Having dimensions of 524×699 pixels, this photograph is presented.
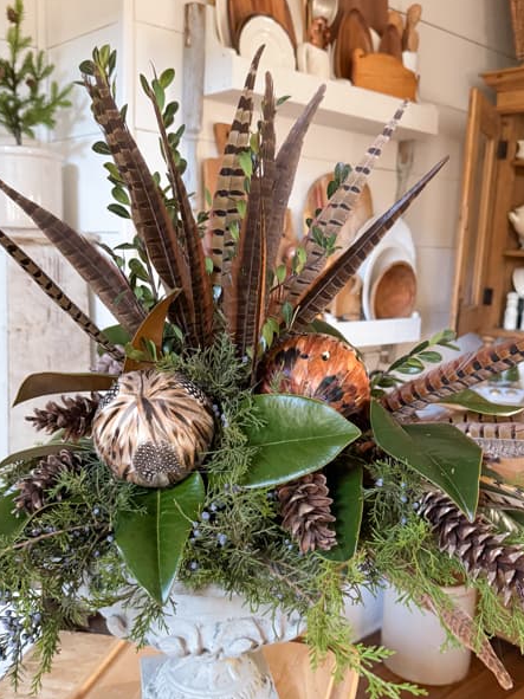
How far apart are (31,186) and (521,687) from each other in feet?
6.23

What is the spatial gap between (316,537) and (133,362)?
0.22 meters

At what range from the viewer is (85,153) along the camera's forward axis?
182 cm

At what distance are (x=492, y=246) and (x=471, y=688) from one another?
1.42 metres

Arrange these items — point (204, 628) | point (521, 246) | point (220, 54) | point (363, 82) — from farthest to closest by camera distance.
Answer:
point (521, 246) > point (363, 82) > point (220, 54) > point (204, 628)

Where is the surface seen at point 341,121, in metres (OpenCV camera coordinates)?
(0.22, -0.64, 2.11)

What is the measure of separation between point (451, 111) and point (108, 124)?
2.20 metres

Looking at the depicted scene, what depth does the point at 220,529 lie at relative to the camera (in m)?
0.58

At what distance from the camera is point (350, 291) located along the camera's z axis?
218 cm

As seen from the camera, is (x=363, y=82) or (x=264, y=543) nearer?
(x=264, y=543)

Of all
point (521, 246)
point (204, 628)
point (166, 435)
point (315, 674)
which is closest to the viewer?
point (166, 435)

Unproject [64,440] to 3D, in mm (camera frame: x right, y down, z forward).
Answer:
(-191, 88, 709)

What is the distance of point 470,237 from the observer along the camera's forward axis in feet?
8.11

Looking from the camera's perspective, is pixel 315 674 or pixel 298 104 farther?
pixel 298 104

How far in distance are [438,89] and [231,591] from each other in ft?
7.39

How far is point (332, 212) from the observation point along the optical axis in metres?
0.68

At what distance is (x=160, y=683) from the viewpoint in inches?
31.8

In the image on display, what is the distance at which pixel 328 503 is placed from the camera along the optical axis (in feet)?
1.90

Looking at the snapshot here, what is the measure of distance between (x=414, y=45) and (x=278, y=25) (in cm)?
57

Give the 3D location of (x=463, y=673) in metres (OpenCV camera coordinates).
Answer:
(0.59, 0.96, 2.12)

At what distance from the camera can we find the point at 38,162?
173 cm

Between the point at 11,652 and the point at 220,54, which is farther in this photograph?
the point at 220,54

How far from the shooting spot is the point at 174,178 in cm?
66
